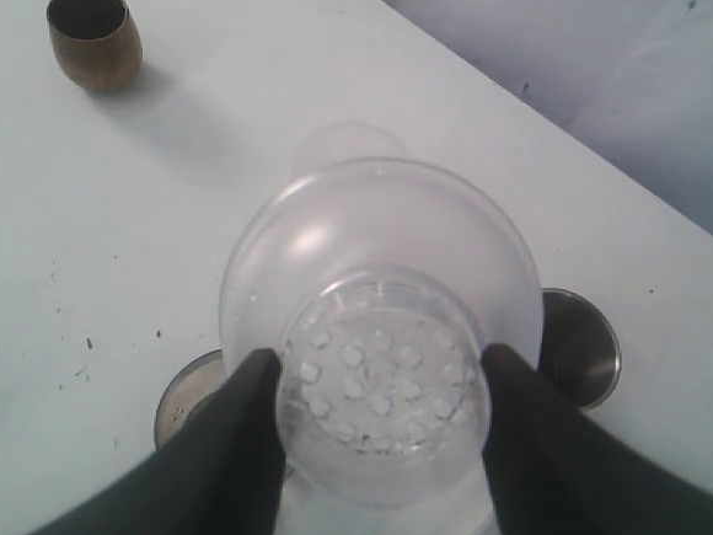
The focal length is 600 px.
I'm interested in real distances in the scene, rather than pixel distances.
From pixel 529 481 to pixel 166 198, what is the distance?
0.51 meters

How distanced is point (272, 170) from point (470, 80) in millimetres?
257

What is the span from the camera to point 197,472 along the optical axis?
80mm

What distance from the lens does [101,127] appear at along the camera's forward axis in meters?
0.56

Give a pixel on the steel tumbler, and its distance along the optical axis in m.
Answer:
(575, 349), 0.469 m

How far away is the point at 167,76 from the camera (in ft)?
1.97

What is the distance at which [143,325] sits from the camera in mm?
502

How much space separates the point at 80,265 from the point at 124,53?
0.636ft

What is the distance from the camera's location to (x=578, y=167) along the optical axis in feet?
2.17

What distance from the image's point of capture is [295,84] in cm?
62.5

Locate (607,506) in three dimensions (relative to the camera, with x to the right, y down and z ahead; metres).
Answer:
(0.028, 0.027, 0.069)

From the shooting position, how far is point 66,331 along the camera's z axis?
48.9cm

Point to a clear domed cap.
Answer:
(379, 251)

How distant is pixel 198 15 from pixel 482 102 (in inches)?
12.53

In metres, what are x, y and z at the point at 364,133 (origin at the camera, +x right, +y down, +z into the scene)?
(0.008, -0.138, 0.617)

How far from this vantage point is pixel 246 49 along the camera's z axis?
0.63 meters

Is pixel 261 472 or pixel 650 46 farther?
pixel 650 46

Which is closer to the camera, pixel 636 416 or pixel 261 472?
pixel 261 472
